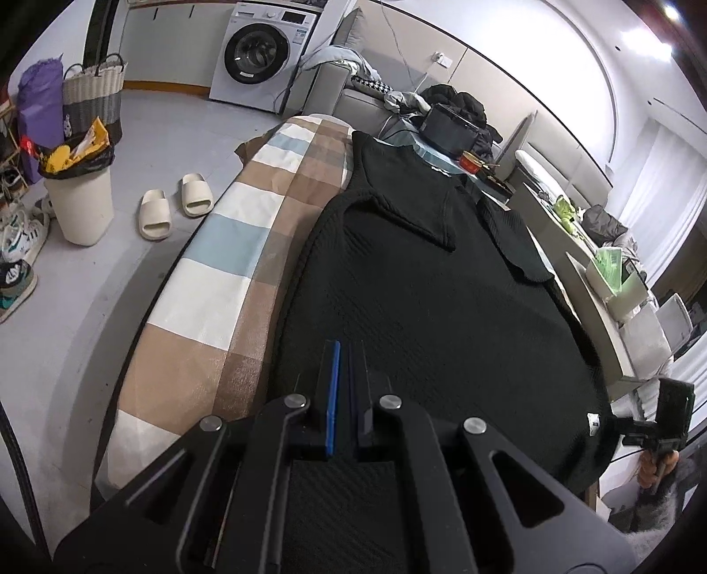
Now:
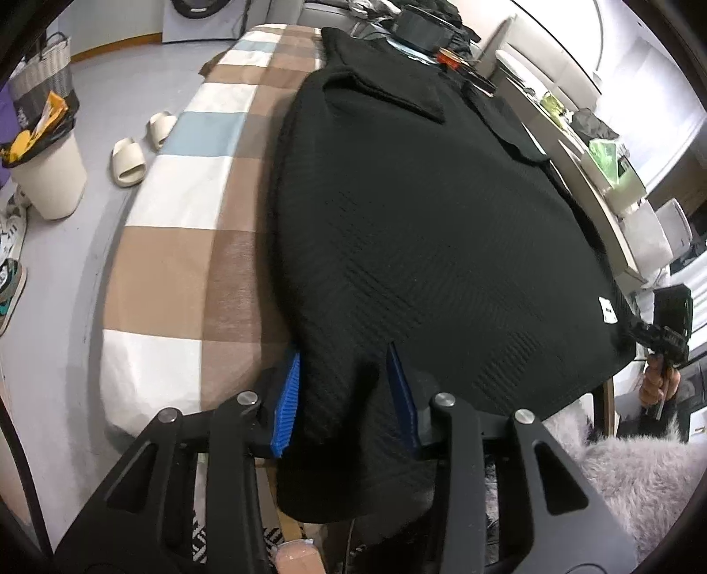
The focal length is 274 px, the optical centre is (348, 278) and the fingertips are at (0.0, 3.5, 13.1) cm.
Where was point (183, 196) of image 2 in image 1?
[201, 310]
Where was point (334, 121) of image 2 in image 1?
[348, 253]
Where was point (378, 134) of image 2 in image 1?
[387, 269]
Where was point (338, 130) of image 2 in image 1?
[351, 263]
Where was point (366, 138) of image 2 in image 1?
[375, 274]
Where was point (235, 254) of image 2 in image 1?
[243, 379]
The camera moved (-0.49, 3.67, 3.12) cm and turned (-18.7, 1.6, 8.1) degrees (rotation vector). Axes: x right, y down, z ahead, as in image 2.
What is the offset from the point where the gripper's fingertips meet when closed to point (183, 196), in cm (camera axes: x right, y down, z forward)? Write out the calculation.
In image 1: (201, 310)
Lens distortion: too large to triangulate
Depth by eye ≈ 16.3 cm
Right of the camera ≈ -11.8 cm
Down from the camera ≈ -5.9 cm
From the fingertips = (right, down, depth) − fingertips = (-11.8, -5.9, 16.3) − (0.0, 3.5, 13.1) = (-11.8, -9.4, 3.2) cm
Between the fingers? no
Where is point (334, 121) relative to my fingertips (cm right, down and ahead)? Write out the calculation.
In image 1: (348, 253)
Lens distortion: too large to triangulate
Depth by eye ≈ 24.6 cm
Right of the camera ≈ -1.4 cm
Down from the camera ≈ -16.1 cm
From the fingertips = (right, down, depth) − fingertips = (-1.4, -16.1, 24.6) − (0.0, 3.5, 13.1) = (-1.4, -19.6, 11.5) cm
Between the fingers? no
